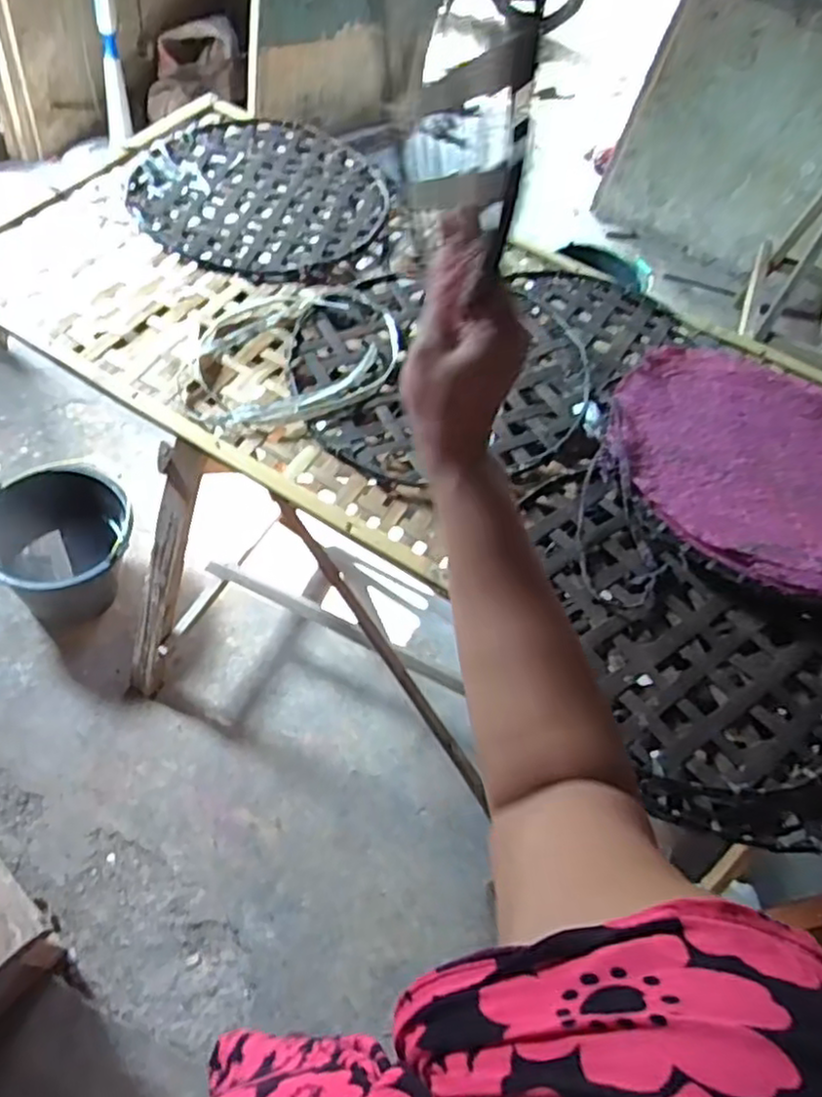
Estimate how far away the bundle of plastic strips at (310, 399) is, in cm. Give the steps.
Edges: (192, 380), (404, 337)
Real span ~ 27.0 cm
Span in pixels = sqrt((404 - 192)**2 + (380 - 337)**2) = 216 px
Focal length ~ 710 px
Depth = focal length * real span / span in pixels = 710 * 27.0 / 216 = 88.8 cm
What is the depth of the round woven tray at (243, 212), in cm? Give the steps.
Edges: (136, 165), (379, 235)
Real span ~ 39.1 cm
Span in pixels = sqrt((379 - 136)**2 + (235 - 165)**2) = 253 px
Depth = focal length * real span / span in pixels = 710 * 39.1 / 253 = 109.7 cm
